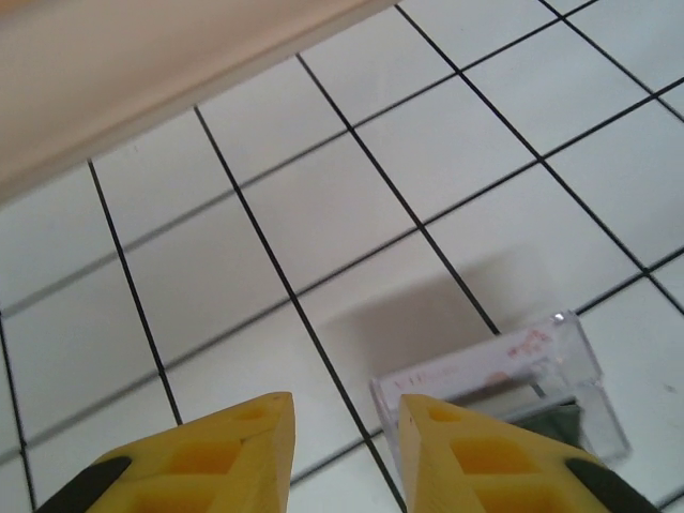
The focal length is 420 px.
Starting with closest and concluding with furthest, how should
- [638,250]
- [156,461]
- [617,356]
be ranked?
[156,461]
[617,356]
[638,250]

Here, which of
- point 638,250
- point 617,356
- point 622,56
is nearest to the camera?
point 617,356

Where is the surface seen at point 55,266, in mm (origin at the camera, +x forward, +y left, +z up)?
(320, 220, -7)

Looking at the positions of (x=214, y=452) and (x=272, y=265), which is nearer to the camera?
(x=214, y=452)

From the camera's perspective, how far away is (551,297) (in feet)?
0.864

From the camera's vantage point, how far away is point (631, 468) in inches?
8.81

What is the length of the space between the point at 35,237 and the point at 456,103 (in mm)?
349

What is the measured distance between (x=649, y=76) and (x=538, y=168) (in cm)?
11.6

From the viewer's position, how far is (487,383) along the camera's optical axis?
0.720 ft

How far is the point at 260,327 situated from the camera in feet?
0.921

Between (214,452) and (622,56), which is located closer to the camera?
(214,452)

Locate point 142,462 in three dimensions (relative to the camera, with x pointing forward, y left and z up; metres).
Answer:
(0.062, 0.030, -0.031)

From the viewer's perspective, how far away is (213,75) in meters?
0.372

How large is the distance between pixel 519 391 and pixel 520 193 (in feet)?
0.435

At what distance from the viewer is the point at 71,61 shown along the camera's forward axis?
324mm

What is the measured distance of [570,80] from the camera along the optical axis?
323mm

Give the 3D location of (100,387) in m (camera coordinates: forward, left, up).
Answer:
(0.279, 0.162, -0.087)

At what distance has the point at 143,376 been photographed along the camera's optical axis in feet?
0.913

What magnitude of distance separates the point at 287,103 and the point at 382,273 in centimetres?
17.0

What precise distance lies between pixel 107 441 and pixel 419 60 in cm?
36.2

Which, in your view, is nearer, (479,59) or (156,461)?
(156,461)

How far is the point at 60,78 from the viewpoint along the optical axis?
0.329 meters

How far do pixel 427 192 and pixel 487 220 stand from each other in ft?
0.150
